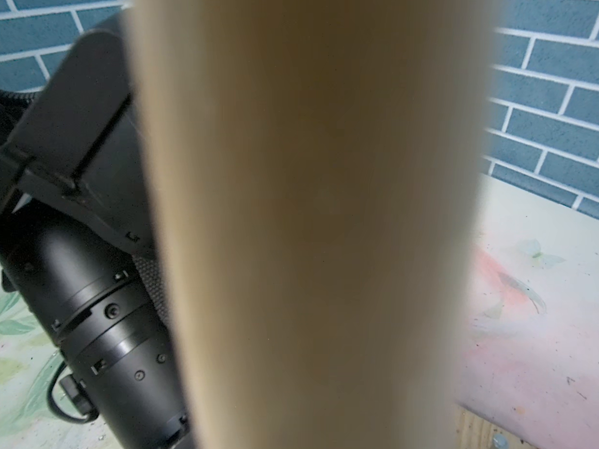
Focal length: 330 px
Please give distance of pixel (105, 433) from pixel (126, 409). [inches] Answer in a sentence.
They're about 7.3 inches apart.
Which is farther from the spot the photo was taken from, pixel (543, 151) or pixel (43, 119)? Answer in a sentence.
Pixel (543, 151) is more distant.
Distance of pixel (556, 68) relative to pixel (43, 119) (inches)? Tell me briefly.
About 20.9 inches apart.
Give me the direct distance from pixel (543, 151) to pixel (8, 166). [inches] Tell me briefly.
Just about 22.3 inches.
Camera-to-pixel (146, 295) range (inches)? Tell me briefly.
About 5.3 inches.
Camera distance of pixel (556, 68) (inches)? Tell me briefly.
Looks like 16.0 inches.
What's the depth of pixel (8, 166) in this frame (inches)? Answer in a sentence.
Its depth is about 4.1 inches.
